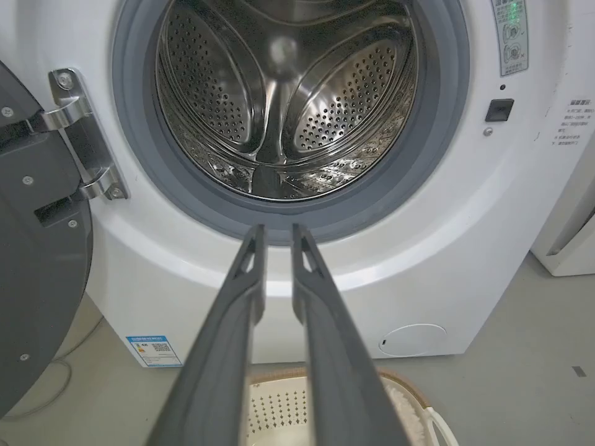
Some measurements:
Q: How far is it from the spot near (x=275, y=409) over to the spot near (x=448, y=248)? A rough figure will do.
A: 14 inches
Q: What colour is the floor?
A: Grey
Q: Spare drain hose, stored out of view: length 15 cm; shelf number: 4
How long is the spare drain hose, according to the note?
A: 15 cm
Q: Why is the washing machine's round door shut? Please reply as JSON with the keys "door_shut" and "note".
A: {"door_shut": false, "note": "The door isn't shut; it is swung open to the left."}
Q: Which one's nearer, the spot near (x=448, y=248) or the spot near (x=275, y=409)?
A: the spot near (x=448, y=248)
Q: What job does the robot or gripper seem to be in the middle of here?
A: Loading or unloading laundry
